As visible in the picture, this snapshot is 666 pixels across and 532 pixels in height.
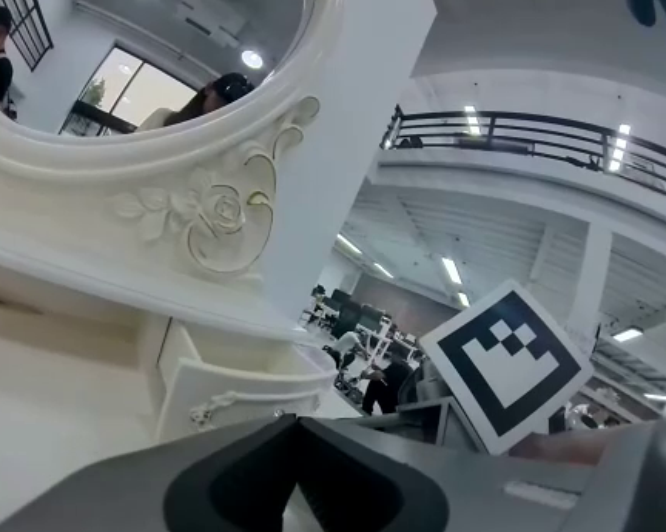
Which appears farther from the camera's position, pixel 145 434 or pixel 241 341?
pixel 241 341

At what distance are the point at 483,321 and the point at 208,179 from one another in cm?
31.2

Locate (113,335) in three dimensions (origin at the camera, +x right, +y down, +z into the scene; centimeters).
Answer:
(-25.2, 7.2, 18.8)

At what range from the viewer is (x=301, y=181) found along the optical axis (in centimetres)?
40.7

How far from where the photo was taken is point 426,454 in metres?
0.06

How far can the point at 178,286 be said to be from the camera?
217mm

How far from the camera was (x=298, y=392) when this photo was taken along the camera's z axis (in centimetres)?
18.5

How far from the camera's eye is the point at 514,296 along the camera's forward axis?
0.11 metres

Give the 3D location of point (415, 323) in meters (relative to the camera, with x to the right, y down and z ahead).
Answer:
(1.925, 1.270, 5.189)

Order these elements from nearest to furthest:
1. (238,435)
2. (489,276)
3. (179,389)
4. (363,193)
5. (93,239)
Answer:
(238,435) → (179,389) → (93,239) → (363,193) → (489,276)

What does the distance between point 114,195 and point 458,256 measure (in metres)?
4.85

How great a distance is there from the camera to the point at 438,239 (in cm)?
421.2

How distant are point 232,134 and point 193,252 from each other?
159 millimetres

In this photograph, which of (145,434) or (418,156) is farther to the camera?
(418,156)

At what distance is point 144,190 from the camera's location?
214 mm

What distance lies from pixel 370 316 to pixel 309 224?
202.81 inches

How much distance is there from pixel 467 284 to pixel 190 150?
5389mm

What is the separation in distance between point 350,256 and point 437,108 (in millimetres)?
3225

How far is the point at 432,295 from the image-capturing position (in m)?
5.21

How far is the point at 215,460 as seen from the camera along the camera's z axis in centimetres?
5.0

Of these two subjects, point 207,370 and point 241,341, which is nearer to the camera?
point 207,370

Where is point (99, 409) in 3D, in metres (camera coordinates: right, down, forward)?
(-0.184, 0.109, 0.106)

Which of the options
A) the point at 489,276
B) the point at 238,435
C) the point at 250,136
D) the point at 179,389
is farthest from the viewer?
the point at 489,276
